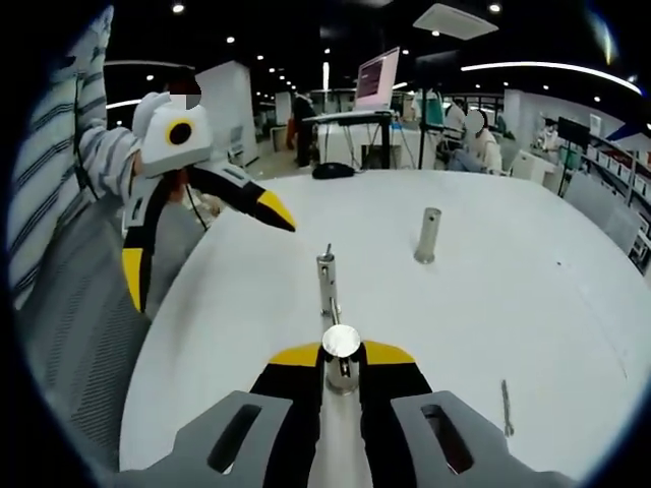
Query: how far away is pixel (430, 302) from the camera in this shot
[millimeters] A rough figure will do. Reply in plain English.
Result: It's about 194 millimetres away.
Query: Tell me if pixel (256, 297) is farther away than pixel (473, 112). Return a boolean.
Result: false
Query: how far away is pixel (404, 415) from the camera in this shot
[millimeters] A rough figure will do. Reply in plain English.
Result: 46 millimetres from the camera.
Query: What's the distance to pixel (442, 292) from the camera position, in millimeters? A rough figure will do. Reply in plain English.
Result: 203 millimetres from the camera.
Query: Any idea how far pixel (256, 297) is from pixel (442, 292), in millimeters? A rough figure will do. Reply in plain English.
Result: Just about 195 millimetres.
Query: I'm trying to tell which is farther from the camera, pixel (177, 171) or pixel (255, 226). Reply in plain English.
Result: It would be pixel (255, 226).
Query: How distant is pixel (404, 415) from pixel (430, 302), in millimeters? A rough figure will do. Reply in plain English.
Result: roughly 165 millimetres
